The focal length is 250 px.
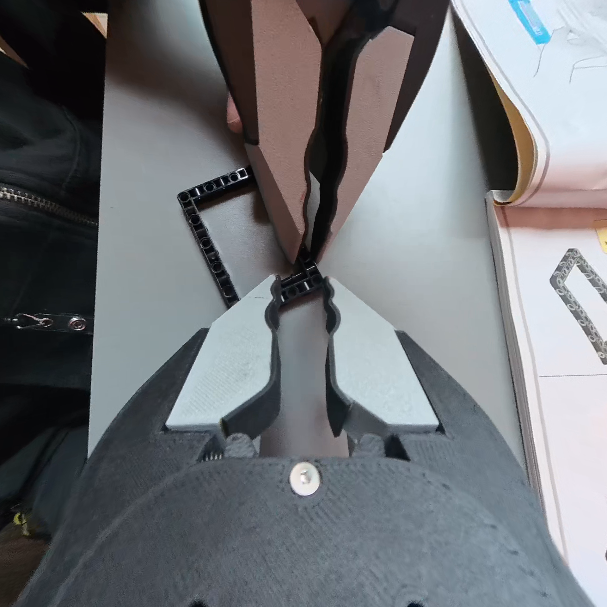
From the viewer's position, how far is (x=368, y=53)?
0.097m

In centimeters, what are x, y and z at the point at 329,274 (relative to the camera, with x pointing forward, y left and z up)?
(15.7, -1.6, 1.8)

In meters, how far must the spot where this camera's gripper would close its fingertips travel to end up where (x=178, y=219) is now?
0.086

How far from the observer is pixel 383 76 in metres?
0.103

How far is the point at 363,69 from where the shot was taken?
99 mm

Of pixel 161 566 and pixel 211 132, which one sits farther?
pixel 211 132

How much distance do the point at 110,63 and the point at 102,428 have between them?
0.770 feet

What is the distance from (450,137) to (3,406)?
0.359 metres

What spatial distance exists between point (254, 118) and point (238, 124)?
35 mm

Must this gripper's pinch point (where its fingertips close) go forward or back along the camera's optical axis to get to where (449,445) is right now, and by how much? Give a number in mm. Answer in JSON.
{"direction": "back", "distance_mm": 94}

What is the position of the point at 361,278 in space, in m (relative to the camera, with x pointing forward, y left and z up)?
(0.158, -0.036, 0.016)

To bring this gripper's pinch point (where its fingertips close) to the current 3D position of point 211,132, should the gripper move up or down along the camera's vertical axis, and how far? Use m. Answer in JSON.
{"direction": "up", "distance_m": 0.100}

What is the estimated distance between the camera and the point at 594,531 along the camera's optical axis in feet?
0.442

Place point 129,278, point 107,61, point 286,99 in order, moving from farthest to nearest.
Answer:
point 107,61
point 129,278
point 286,99

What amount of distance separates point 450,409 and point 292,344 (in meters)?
0.093

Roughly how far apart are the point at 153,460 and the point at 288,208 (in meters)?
0.104

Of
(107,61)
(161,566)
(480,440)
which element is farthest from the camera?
(107,61)

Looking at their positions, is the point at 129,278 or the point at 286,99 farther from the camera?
the point at 129,278

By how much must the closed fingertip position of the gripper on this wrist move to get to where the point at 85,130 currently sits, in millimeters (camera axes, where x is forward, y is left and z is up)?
(23, 150, 106)

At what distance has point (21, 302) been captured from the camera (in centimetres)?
15.0

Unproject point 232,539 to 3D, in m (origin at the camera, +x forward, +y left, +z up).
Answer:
(0.042, 0.012, -0.039)

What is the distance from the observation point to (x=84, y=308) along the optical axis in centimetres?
18.0

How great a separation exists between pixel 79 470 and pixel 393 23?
35.5 cm

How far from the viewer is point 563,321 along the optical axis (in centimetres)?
15.4

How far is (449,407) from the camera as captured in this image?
2.66 inches

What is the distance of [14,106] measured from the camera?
16.1 centimetres

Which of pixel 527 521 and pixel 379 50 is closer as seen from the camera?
pixel 527 521
